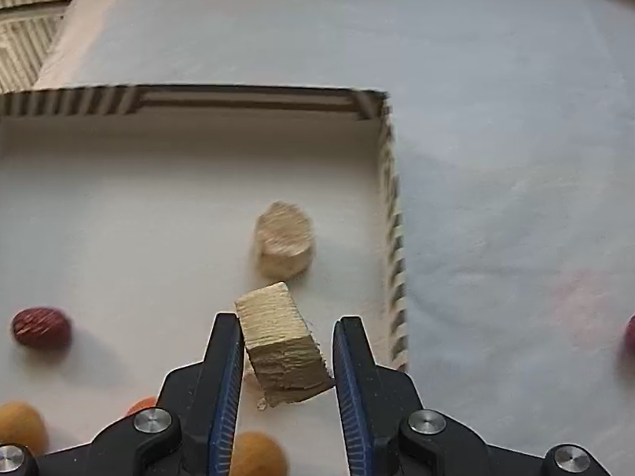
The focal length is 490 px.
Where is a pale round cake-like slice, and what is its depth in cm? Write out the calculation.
Pixel: (284, 237)
Edges: (253, 241), (314, 241)
Size in pixels = 314 - 253 = 61 px
Physical size ≈ 2.6 cm
Depth = focal length * physical size / size in pixels = 490 * 2.6 / 61 = 20.9 cm
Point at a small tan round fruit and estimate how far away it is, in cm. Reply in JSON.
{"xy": [19, 426], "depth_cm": 16.0}
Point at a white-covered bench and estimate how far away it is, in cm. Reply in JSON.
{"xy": [528, 177], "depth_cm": 24.4}
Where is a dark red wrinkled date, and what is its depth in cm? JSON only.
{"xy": [41, 327], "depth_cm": 18.7}
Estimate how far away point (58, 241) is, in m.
0.226
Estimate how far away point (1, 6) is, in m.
0.712
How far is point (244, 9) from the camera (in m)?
0.324
